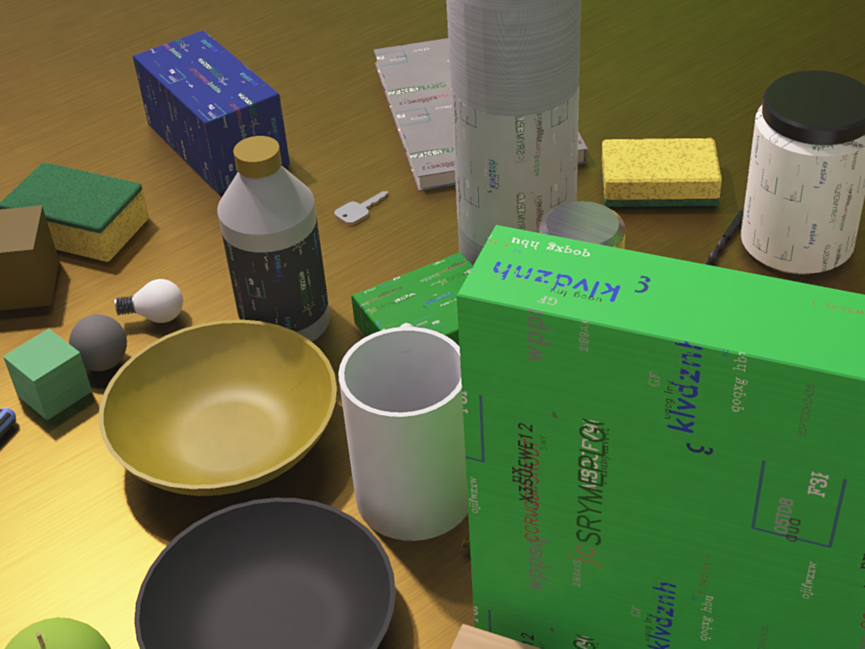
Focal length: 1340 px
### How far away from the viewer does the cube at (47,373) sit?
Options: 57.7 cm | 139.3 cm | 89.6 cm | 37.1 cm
89.6 cm

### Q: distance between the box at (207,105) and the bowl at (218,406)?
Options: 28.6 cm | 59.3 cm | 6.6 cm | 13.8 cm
28.6 cm

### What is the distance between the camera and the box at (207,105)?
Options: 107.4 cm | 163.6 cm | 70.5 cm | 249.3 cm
107.4 cm

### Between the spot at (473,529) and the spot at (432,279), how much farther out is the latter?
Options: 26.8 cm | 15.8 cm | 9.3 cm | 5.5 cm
26.8 cm

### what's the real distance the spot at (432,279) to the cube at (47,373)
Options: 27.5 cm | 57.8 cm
27.5 cm

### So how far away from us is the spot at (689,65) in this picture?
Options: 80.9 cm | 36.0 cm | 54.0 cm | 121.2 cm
121.2 cm

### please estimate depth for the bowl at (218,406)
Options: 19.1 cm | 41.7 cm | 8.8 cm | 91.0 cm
91.0 cm

